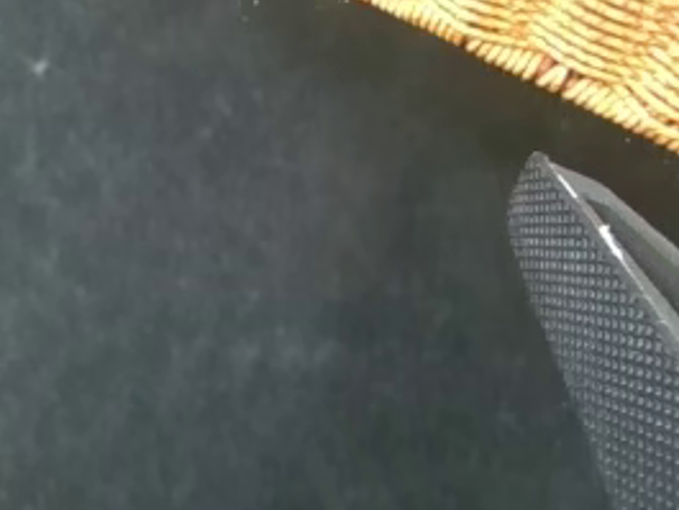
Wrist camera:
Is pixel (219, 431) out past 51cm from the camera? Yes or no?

no

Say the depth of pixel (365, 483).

Roughly 21.5cm.

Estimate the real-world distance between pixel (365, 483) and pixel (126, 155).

My estimate is 11.5cm.

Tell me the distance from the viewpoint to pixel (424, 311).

Maybe 23.1cm.

